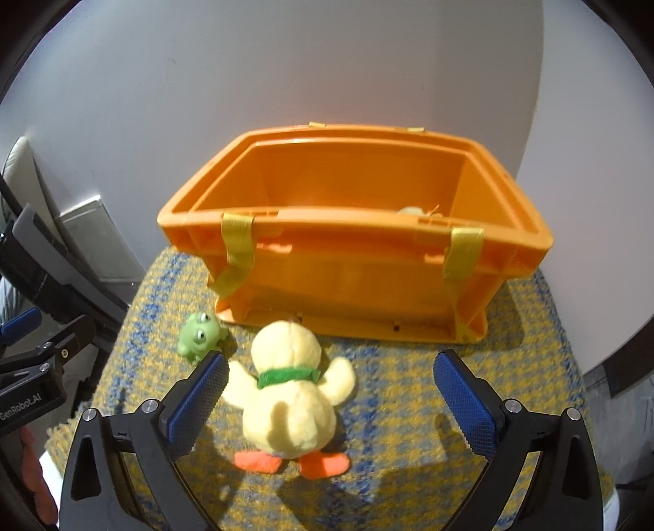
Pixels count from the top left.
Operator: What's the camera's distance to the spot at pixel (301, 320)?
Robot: 24.6 cm
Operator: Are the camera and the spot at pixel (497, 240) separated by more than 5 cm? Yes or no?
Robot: yes
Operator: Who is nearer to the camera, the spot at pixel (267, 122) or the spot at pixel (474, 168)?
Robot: the spot at pixel (474, 168)
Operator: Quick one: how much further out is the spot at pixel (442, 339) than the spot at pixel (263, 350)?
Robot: 3.2 cm
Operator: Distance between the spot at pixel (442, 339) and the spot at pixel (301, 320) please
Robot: 14.0 cm
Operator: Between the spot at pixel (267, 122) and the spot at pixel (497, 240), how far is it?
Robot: 36.8 cm
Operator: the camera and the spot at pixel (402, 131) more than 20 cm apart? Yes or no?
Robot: yes
